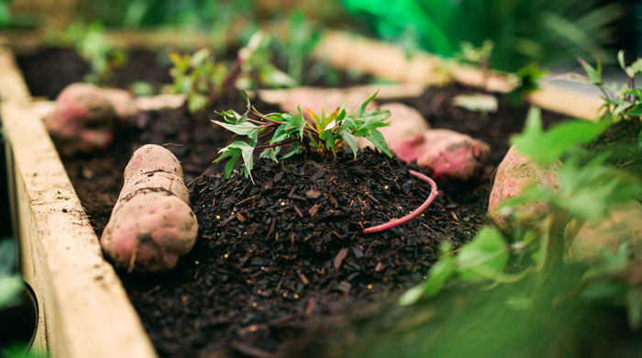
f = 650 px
[request] Work out how far the green leafy plant in background @ <299, 133> is from the sweet potato @ <150, 214>. A rough figure will do.
[reply] roughly 16 cm
[request] To grasp the sweet potato @ <150, 214>, what opening width is needed? A rough figure will do.
[reply] About 7 cm.
[request] Where along the depth axis is the sweet potato @ <150, 214>, counting from the camera? A rough figure will do.
[reply] The depth is 57 cm.
[request] The green leafy plant in background @ <299, 133> is how far from the camera? A rough figure will do.
[reply] About 63 cm from the camera.
